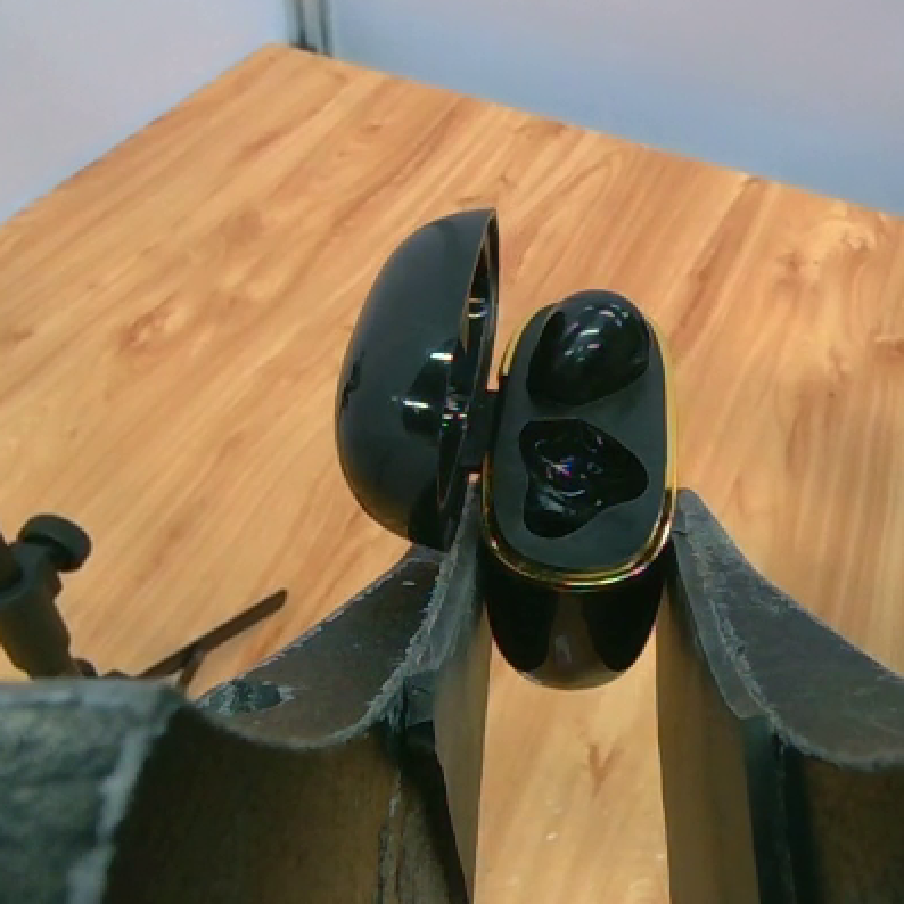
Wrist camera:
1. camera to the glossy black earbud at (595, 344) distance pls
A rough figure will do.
about 13 cm
